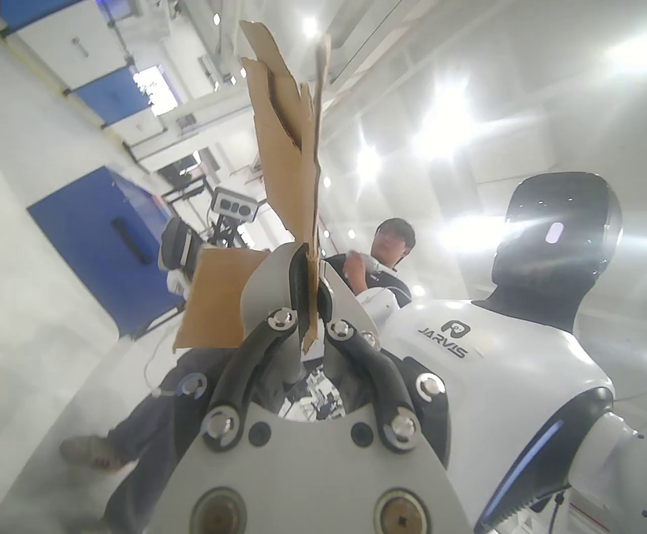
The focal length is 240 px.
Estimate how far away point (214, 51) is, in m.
5.401
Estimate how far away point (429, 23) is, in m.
3.916
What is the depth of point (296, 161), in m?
0.123
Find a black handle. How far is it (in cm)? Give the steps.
Position in the image: (118, 223)
Opposite edges: (115, 218), (147, 264)
Span in pixels = sqrt((147 - 115)^2 + (264 - 218)^2) = 56 px
Physical span: about 14.0 cm
Distance = focal length * physical span / span in pixels = 240 * 14.0 / 56 = 60.0 cm
